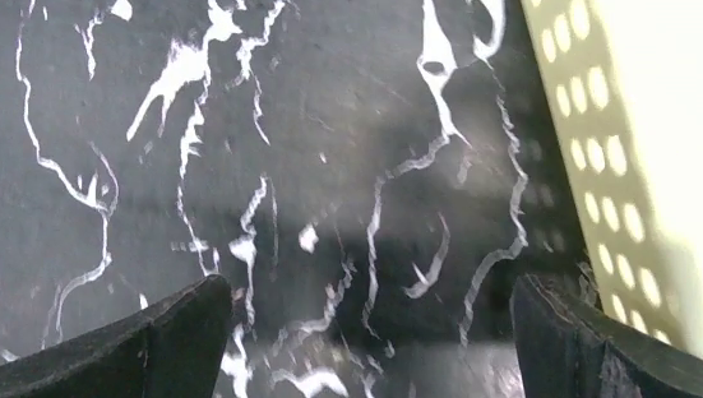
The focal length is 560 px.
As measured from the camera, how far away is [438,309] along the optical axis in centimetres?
17.4

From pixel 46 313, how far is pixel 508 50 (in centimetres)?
17.1

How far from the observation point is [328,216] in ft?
0.577

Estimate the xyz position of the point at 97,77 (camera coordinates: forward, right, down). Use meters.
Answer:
(0.181, -0.078, -0.038)

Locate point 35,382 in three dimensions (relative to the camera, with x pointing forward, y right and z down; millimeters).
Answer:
(78, -43, 25)

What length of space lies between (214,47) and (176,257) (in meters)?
0.067

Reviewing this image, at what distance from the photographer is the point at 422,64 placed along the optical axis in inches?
6.65

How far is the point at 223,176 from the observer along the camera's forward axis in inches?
7.03

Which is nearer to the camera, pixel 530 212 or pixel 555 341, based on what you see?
pixel 555 341

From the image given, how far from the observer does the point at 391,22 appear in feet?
0.555

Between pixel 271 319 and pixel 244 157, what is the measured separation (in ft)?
0.173

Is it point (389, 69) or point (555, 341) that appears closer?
point (555, 341)

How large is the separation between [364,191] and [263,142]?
3.5 centimetres

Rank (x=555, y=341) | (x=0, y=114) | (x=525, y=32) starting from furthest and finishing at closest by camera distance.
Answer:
(x=0, y=114) → (x=525, y=32) → (x=555, y=341)

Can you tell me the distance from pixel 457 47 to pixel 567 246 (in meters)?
0.070

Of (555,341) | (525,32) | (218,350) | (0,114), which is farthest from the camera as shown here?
(0,114)

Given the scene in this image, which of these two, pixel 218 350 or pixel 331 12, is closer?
pixel 218 350

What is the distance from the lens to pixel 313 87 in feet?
0.568

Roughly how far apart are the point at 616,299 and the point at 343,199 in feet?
0.281

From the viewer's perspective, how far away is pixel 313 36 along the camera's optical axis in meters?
0.172

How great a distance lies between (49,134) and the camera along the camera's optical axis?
0.603 ft

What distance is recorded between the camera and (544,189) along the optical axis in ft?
0.550

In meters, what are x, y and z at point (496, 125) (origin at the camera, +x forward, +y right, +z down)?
(0.168, 0.045, -0.022)
